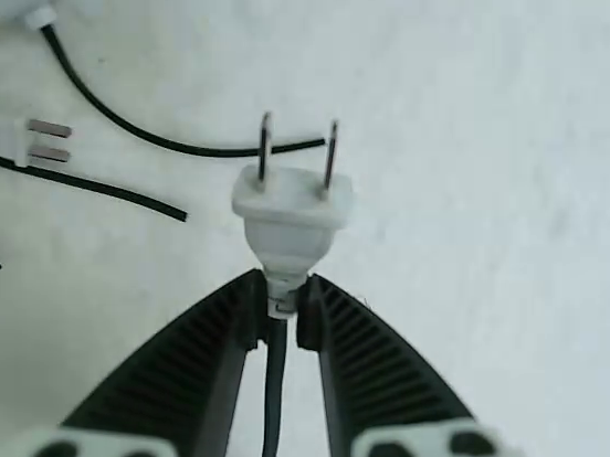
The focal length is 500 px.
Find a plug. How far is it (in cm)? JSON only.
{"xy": [11, 138], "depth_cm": 20.8}
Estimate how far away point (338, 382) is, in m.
0.10
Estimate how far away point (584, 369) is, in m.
0.24
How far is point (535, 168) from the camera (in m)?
0.21
